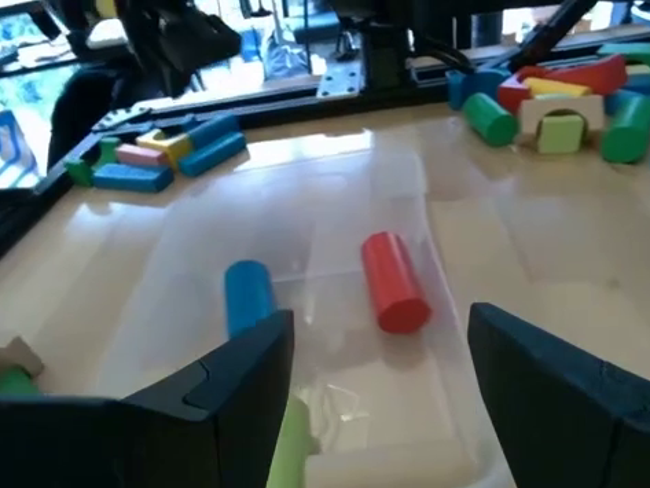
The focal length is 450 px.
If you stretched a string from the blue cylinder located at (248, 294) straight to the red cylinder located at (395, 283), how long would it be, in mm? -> 83mm.
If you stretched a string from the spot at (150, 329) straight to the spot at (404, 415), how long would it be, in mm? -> 176mm.
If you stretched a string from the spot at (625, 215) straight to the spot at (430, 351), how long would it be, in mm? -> 178mm.
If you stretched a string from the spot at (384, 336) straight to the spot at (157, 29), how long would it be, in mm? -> 269mm.
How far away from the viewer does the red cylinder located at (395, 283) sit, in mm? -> 241mm.
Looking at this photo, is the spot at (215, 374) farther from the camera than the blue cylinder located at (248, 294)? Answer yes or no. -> No.
